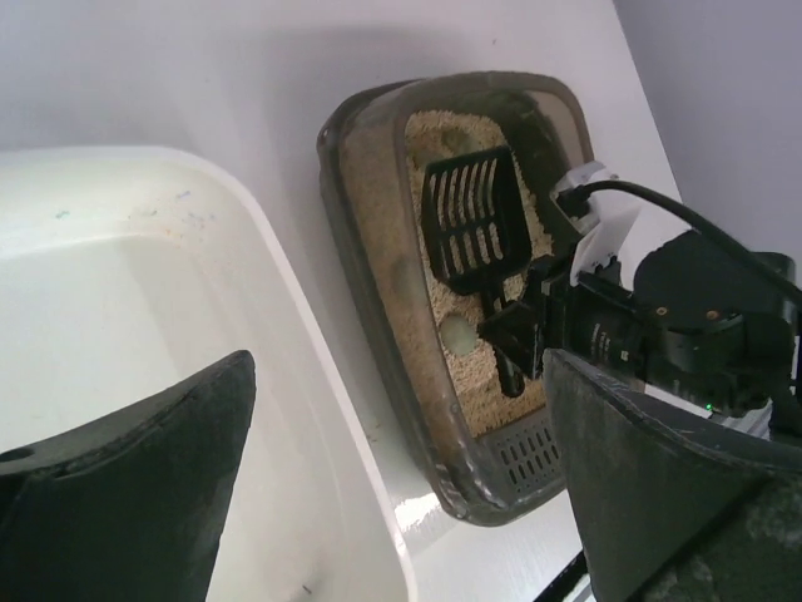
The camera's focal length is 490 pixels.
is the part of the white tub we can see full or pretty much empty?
pretty much empty
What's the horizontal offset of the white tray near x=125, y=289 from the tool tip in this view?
Looks like 0.179 meters left.
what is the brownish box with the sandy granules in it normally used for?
as a cat's toilet
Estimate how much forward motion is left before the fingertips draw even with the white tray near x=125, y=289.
Still 0.129 meters.
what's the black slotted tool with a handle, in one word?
scoop
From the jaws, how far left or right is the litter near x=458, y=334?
Looks like 0.049 meters right.
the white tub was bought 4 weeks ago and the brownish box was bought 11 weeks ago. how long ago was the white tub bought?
4 weeks ago
